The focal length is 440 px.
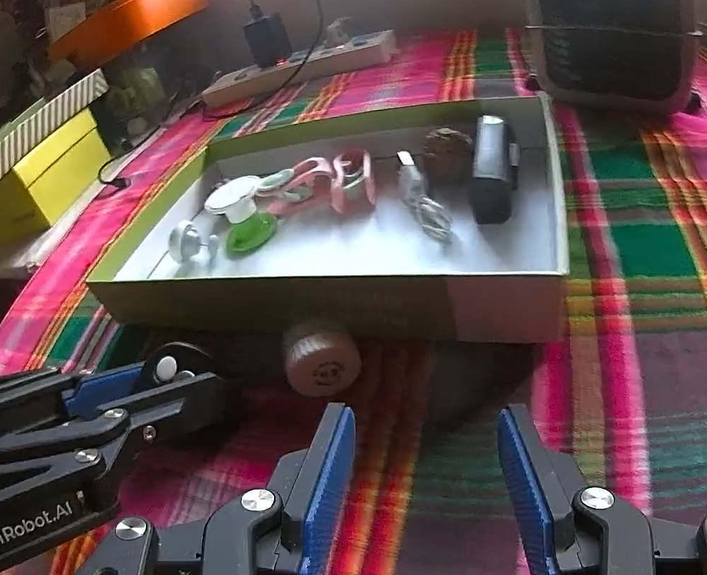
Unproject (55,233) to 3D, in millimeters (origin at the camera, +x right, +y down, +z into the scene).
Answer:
(-365, -68, 439)

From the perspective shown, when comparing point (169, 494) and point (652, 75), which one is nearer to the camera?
point (169, 494)

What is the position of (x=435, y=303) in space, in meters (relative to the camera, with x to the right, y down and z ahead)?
(0.028, 0.005, 0.147)

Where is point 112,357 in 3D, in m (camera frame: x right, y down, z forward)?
(-0.144, 0.039, 0.228)

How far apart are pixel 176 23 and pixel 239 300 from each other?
0.615m

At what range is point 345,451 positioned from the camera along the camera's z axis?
105 millimetres

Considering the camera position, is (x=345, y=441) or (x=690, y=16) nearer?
(x=345, y=441)

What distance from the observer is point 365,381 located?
164mm

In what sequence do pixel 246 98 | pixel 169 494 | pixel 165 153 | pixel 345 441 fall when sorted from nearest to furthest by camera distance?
pixel 345 441, pixel 169 494, pixel 165 153, pixel 246 98

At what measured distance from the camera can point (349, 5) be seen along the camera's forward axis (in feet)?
1.802

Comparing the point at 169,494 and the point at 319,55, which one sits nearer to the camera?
the point at 169,494

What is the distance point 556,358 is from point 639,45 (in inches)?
8.51

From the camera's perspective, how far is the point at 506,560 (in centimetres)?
10.3

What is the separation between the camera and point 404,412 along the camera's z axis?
0.149 m

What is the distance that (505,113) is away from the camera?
0.228 meters

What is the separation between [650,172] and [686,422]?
0.153 metres

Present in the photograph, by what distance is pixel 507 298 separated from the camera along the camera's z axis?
0.448ft

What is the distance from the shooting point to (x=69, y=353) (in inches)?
9.83

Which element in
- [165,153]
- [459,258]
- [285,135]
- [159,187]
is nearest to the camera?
[459,258]

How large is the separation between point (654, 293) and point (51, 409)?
25.3 centimetres

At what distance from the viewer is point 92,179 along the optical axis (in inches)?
20.51

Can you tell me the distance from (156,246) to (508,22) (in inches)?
20.32

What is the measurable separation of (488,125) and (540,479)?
19.1cm
